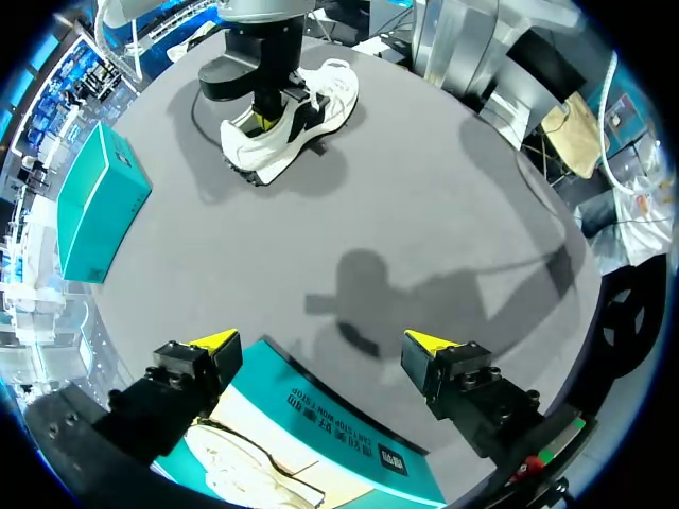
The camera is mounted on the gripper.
The distance between the lens and the surface at (299, 426) is 18 centimeters.
The direct distance between the surface at (271, 239) and the surface at (294, 82) works out to 23 centimeters.
The surface at (520, 218) and the surface at (299, 426) are 48 centimeters apart.
From the viewpoint of this photo, the surface at (328, 165) is 35 centimeters away.
